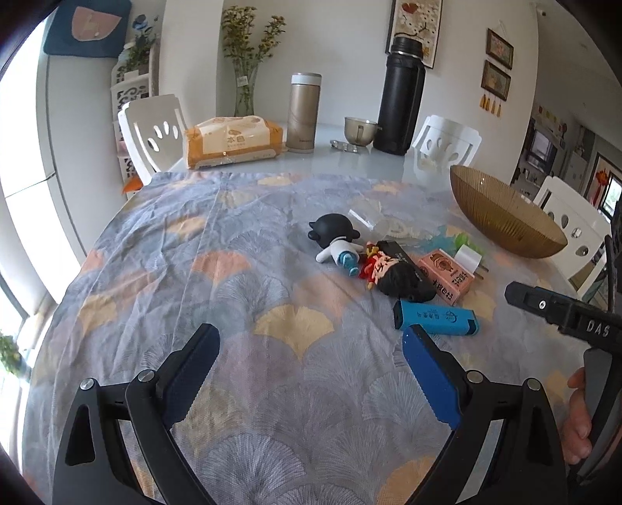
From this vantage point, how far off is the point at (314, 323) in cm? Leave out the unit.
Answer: 17.2
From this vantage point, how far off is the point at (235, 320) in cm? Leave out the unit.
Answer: 16.4
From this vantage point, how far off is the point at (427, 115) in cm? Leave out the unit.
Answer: 96.3
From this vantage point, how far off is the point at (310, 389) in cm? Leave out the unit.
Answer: 13.2
